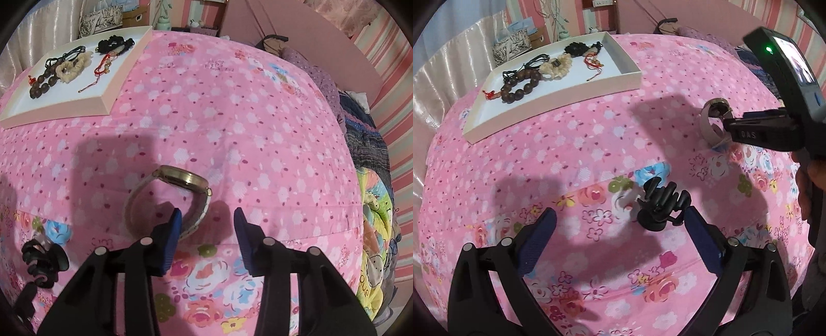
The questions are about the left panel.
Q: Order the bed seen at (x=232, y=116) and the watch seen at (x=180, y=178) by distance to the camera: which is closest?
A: watch
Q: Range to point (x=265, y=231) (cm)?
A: 14.3
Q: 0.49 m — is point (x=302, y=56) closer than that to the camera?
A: no
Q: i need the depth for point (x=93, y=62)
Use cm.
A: 19.4
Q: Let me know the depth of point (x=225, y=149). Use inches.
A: 6.5
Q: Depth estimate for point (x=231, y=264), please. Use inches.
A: 5.0
